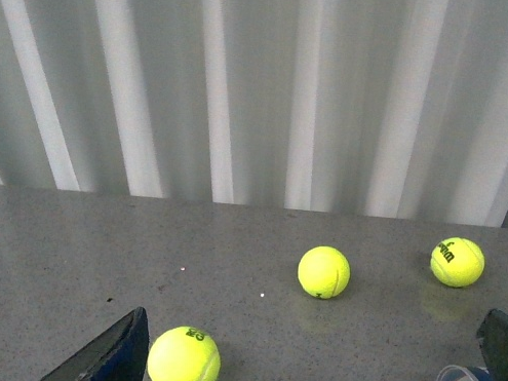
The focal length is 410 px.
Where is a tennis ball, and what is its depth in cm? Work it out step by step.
Position in the image: (183, 357)
Endpoints: (151, 379), (216, 346)
Size in the image = sqrt((216 - 151)**2 + (379 - 346)**2) = 73 px
Physical size ~ 6.5 cm
Distance from the camera = focal length * physical size / size in the image = 410 * 6.5 / 73 = 36.5 cm
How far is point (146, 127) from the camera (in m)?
0.68
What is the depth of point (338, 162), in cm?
70.6
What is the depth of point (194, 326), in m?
0.48
